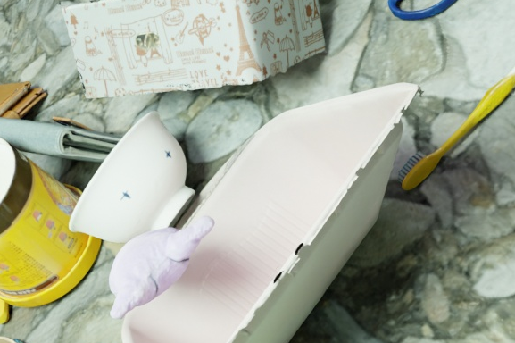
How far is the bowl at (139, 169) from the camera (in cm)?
65.8
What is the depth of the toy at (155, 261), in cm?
53.2
